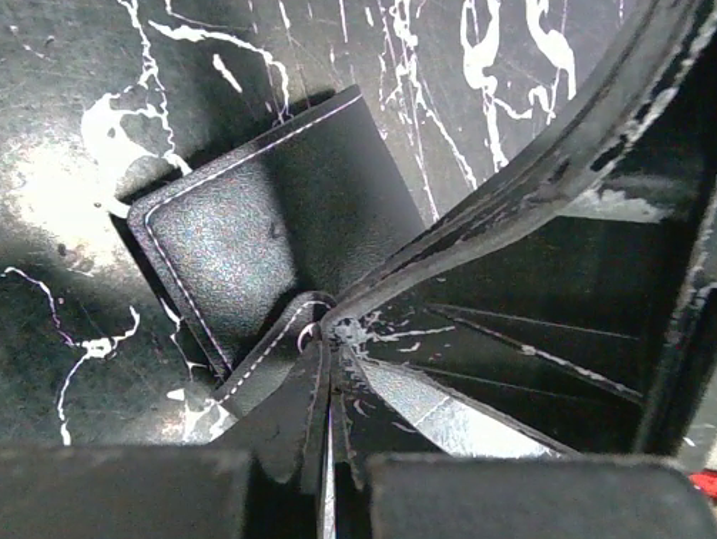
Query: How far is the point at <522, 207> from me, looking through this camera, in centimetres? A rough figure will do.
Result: Its depth is about 10 cm.
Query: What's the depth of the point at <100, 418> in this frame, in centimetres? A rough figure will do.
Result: The depth is 14 cm.
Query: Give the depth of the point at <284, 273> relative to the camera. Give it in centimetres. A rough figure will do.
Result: 15 cm from the camera.
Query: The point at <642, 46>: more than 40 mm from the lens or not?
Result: Yes.
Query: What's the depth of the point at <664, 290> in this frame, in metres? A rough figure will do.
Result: 0.10 m.
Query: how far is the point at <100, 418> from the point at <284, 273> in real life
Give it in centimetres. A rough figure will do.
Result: 6 cm or so.
